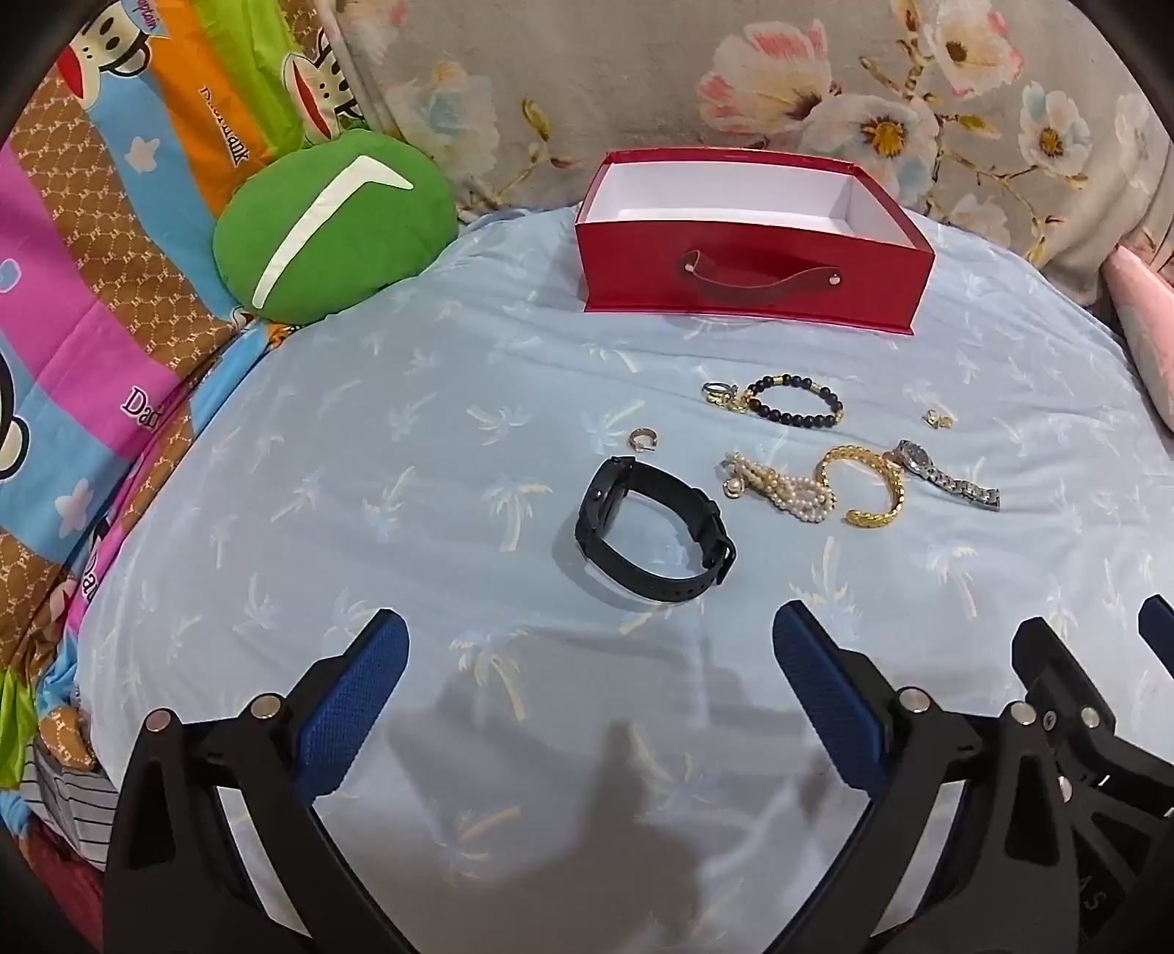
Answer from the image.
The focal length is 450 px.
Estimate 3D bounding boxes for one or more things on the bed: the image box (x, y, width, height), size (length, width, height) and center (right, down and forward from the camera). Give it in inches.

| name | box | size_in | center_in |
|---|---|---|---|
| black smartwatch | [575, 456, 161, 146] | [2.8, 2.6, 1.6] | [1.4, 1.0, 8.4] |

